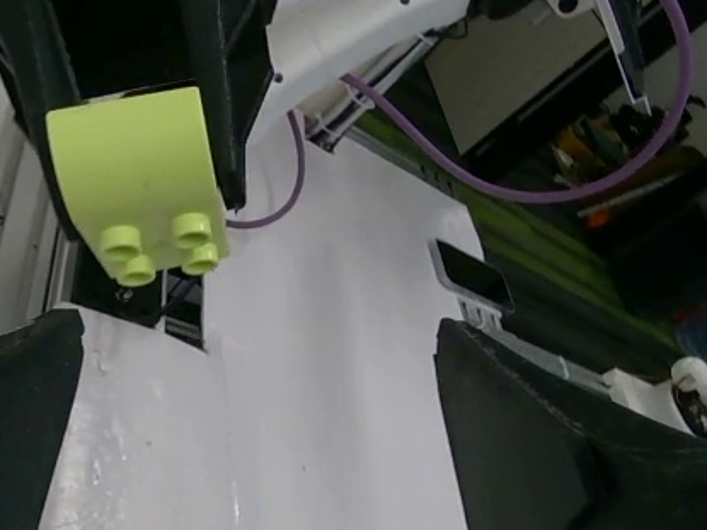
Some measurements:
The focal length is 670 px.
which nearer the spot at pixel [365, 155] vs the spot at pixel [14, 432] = spot at pixel [14, 432]
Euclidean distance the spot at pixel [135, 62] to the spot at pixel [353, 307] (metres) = 0.522
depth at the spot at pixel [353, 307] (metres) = 0.708
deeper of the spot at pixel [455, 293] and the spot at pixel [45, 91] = spot at pixel [455, 293]
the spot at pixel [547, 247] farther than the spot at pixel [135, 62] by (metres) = 3.609
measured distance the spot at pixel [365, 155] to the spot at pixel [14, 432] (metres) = 0.838
